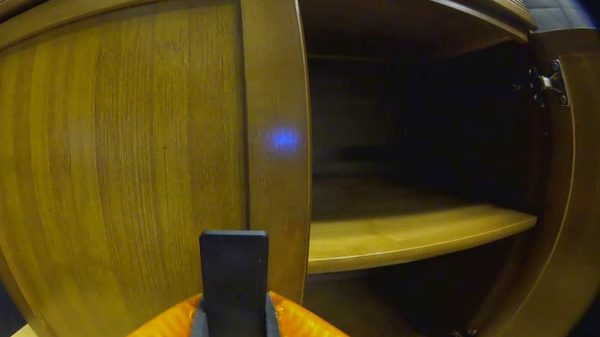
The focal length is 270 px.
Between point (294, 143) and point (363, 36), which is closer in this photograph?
point (294, 143)

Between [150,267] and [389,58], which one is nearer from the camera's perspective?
[150,267]

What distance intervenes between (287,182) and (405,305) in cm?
48.0

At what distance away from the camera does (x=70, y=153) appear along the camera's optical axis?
0.121 meters

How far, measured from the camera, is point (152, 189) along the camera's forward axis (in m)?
0.137

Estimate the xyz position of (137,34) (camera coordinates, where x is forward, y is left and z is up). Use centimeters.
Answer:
(11.9, 9.1, 9.4)

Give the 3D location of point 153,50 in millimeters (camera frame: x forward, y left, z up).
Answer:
(124, 81, 80)

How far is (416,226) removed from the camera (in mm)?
212

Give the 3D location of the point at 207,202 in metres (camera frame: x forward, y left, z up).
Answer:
(0.145, 0.052, -0.022)

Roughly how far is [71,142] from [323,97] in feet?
1.440

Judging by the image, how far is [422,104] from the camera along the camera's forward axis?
0.429m

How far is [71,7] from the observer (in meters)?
0.099

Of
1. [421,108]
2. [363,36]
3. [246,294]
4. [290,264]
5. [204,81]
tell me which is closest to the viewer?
[246,294]

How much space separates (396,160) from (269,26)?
45.9 cm

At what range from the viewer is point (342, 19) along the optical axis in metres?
0.248

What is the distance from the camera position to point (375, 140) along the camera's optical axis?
52.2 centimetres

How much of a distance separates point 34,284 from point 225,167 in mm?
219

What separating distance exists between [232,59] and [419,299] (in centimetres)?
51.1

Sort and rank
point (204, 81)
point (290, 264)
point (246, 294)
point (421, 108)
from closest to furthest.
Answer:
point (246, 294) → point (204, 81) → point (290, 264) → point (421, 108)

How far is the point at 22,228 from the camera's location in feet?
0.379

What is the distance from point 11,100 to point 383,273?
28.53 inches

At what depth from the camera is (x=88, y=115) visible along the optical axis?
12.0cm
